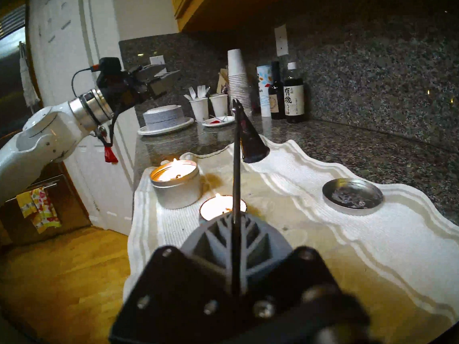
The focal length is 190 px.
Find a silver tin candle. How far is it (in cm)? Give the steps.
Pixel: (175, 185)
Edges: (155, 192), (200, 175)
Apparent size = sqrt((200 - 155)^2 + (192 - 175)^2) = 48 px
Real size ≈ 7.6 cm
Distance from the camera = focal length * real size / apparent size = 190 * 7.6 / 48 = 30.1 cm
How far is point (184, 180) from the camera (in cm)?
29.3
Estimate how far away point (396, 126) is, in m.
0.45
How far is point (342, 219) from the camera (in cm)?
23.3
